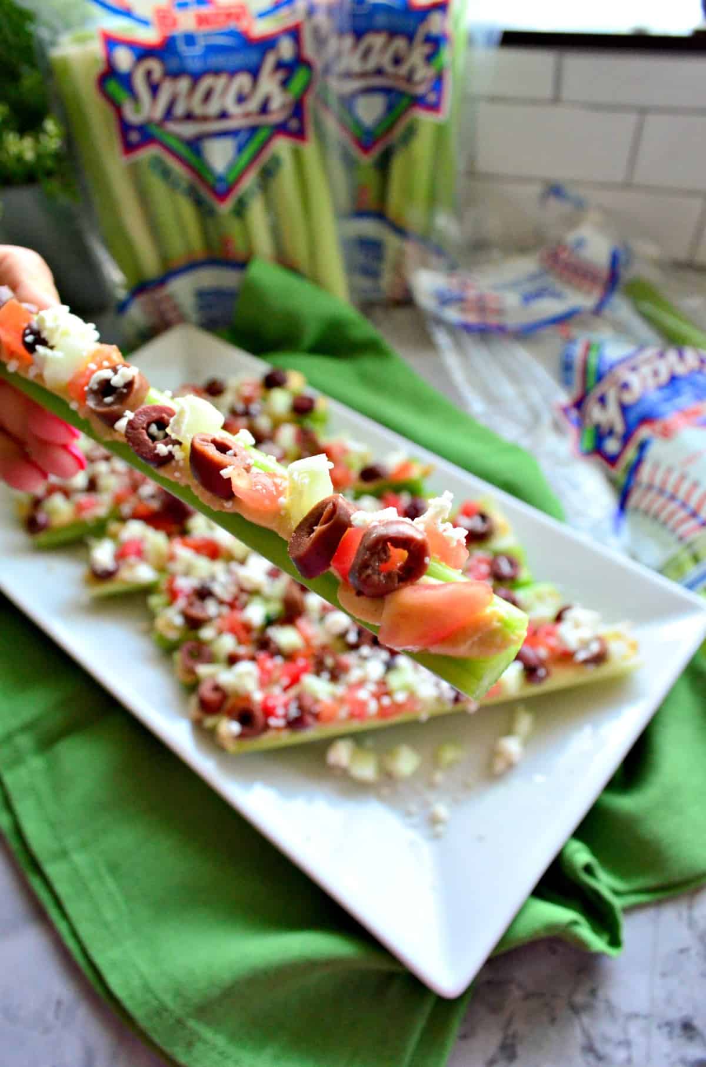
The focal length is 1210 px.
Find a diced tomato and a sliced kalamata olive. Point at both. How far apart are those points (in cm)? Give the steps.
Diced tomato: at (431, 612), depth ~ 22.1 cm
Sliced kalamata olive: at (320, 534), depth ~ 22.3 cm
Offset across the image ~ 2.5 cm
Depth offset = 22.3 - 22.1 = 0.2 cm
Distance = sqrt(offset across the image**2 + depth offset**2) = sqrt(2.5**2 + 0.2**2) = 2.5 cm
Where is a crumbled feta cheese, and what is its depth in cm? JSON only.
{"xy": [63, 345], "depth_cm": 25.8}
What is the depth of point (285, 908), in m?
0.280
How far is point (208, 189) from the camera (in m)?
0.367
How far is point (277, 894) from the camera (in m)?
0.282
